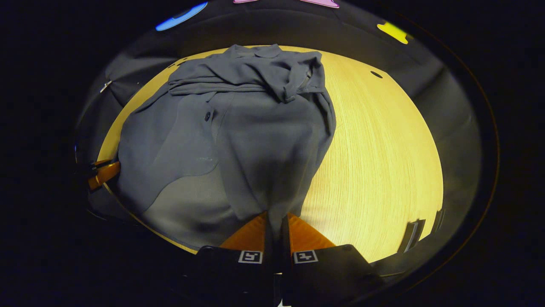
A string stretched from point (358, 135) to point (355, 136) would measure 8 mm.
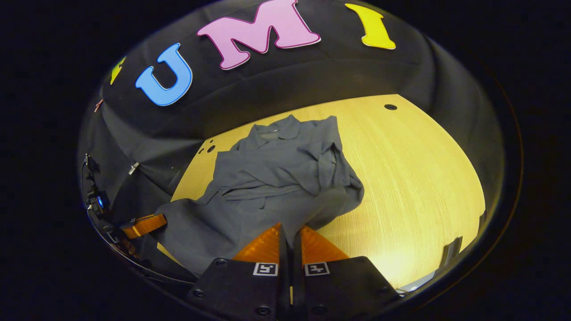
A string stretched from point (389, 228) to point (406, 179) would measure 132 mm.
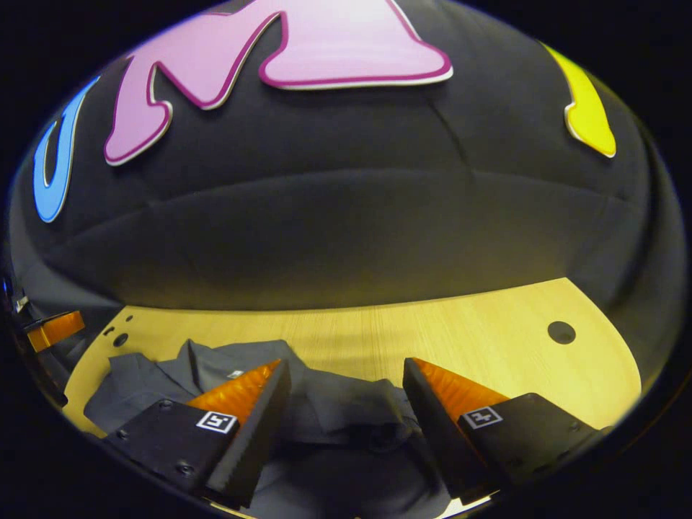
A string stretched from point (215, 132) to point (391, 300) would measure 328 mm.
